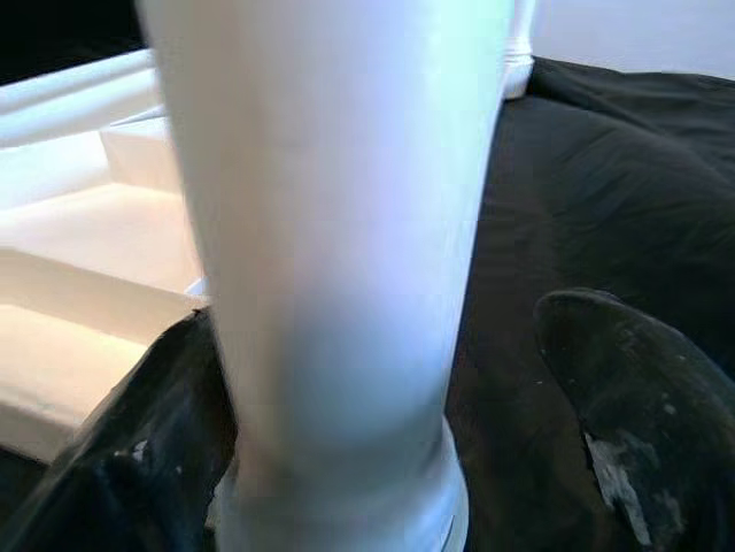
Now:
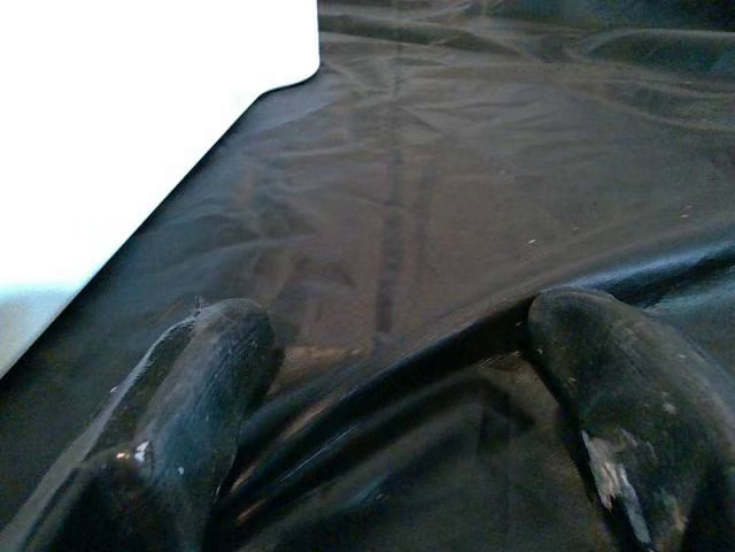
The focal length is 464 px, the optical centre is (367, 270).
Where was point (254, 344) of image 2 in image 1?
on the gripper
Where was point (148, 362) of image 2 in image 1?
on the gripper
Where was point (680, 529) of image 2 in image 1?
on the gripper
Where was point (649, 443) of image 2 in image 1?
on the gripper
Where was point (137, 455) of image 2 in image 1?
on the gripper
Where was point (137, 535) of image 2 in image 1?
on the gripper
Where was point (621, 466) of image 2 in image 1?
on the gripper
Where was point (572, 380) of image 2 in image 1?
on the gripper
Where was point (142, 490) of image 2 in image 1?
on the gripper
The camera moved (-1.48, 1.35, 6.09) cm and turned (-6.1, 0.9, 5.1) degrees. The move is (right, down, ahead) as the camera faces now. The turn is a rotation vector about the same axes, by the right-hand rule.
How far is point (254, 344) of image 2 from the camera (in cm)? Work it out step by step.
In image 1: it moves with the camera, so can't triangulate
Depth by eye ≈ 8.8 cm
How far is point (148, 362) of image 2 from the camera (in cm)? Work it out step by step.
In image 1: it moves with the camera, so can't triangulate
Depth by eye ≈ 6.9 cm
